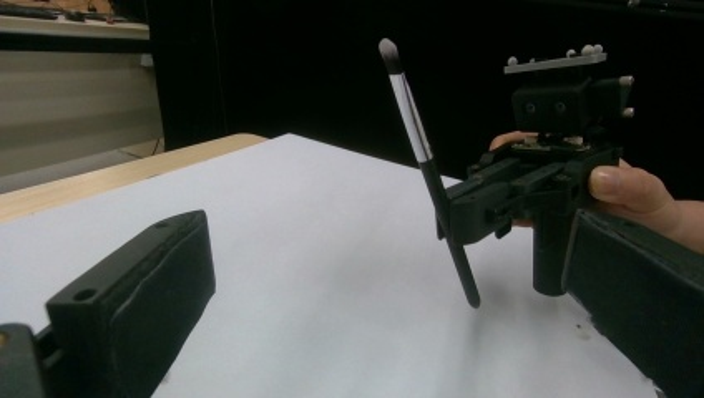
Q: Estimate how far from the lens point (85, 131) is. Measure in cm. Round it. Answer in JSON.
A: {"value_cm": 147}
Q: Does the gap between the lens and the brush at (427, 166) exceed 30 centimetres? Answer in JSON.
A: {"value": false}
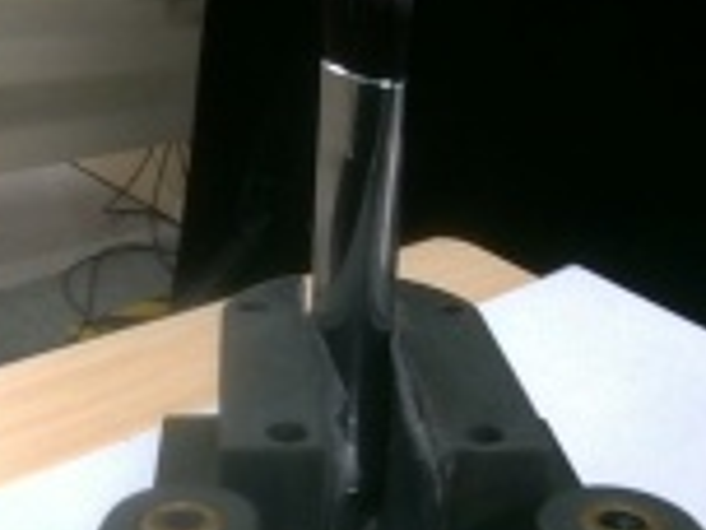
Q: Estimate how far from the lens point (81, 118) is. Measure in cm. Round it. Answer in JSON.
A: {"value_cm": 187}
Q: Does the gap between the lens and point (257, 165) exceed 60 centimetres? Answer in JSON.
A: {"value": true}
